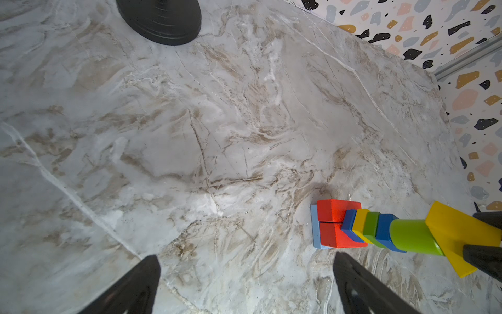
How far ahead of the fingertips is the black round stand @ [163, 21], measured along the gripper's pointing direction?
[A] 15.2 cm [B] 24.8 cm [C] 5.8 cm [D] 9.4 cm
[B]

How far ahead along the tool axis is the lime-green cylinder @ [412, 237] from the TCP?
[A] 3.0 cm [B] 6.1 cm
[B]

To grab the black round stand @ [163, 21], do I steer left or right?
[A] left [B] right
[A]

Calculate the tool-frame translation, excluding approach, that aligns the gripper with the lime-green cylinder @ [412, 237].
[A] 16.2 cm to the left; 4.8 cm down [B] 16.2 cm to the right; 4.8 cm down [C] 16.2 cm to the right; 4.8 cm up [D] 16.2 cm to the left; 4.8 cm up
[B]

